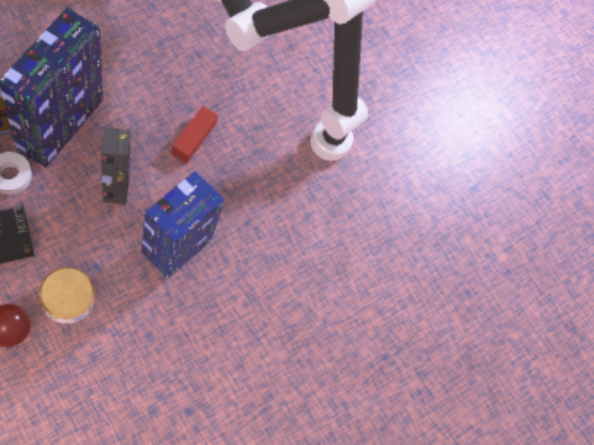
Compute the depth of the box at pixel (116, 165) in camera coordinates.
Around 1.17 meters.
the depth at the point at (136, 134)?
Close to 1.36 meters.
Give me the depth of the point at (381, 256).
I'd estimate 1.38 meters.
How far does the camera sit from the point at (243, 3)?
Approximately 1.23 meters.
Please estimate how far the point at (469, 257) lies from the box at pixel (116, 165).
Approximately 0.65 meters.
